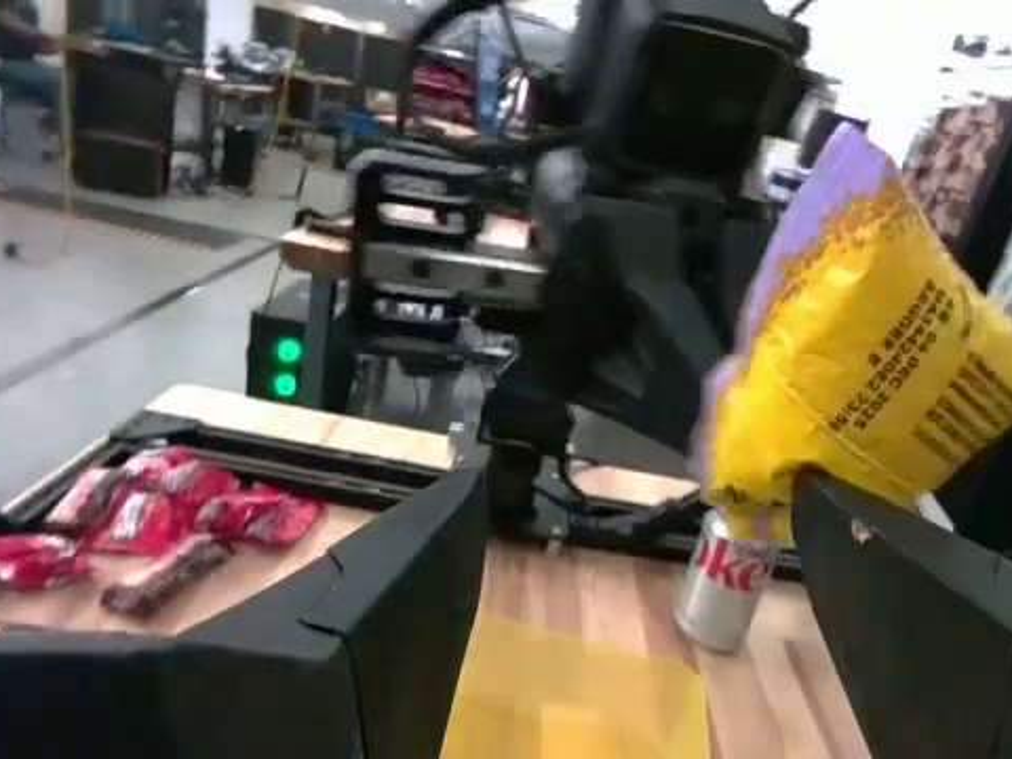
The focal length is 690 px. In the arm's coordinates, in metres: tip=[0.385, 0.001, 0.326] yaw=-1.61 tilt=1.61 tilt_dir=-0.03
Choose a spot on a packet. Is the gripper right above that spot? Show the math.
Packet: pixel (867, 346)
Where the gripper would land: below the picture
Gap right in the picture ≈ 0.025 m
Gap up in the picture ≈ -0.002 m
Picture right, in the arm's axes = (cos(yaw), sin(yaw)) = (cos(-1.61), sin(-1.61)) = (-0.039, -0.999)
Picture up, in the arm's axes = (-sin(yaw), cos(yaw)) = (0.999, -0.039)
Move = gap right × picture right + gap up × picture up = 0.025 × (-0.039, -0.999) + (-0.002) × (0.999, -0.039) = (-0.003, -0.025) m
Target = tip + move = (0.385, 0.001) + (-0.003, -0.025) = (0.382, -0.024) m
Length of the move = √((-0.003)² + (-0.025)²) = 0.025 m
Lined up (within 0.02 m)? 0.025 ≥ 0.02, so no
